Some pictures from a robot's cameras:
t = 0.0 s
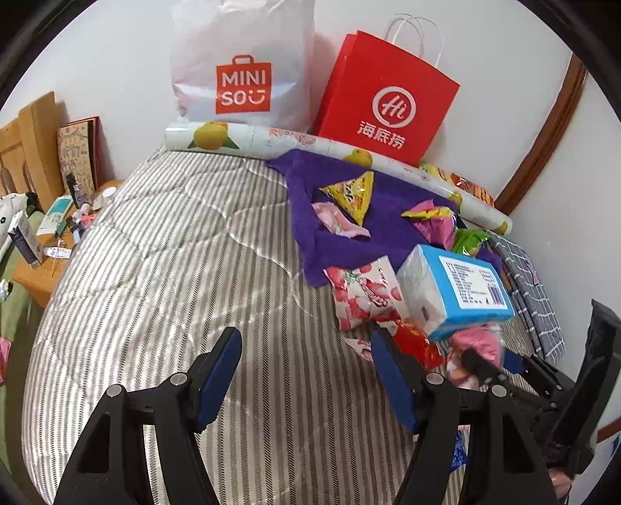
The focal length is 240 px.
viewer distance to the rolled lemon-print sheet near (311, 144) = 34.4 cm
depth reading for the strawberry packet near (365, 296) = 21.4 cm
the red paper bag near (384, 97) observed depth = 32.5 cm
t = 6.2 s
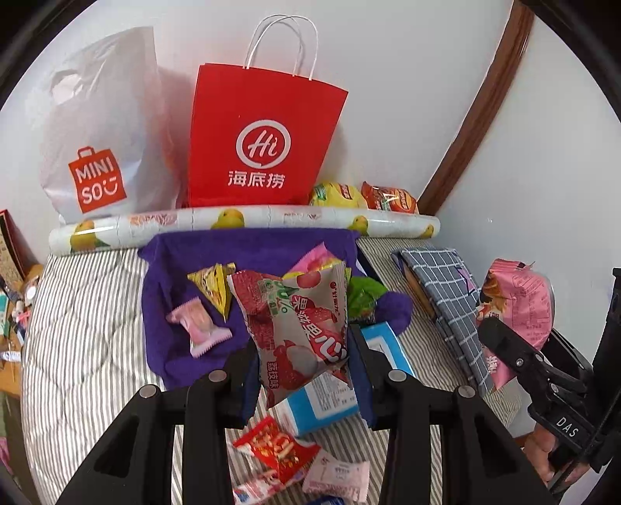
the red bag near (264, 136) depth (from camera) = 31.5 cm
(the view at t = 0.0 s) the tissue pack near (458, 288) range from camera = 20.2 cm
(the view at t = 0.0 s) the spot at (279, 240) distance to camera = 25.9 cm
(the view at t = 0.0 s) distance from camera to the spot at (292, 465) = 12.4 cm
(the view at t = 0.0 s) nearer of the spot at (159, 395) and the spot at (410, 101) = The spot at (159, 395)
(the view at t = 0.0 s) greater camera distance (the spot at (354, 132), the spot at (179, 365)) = The spot at (354, 132)
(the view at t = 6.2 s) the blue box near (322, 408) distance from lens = 19.6 cm
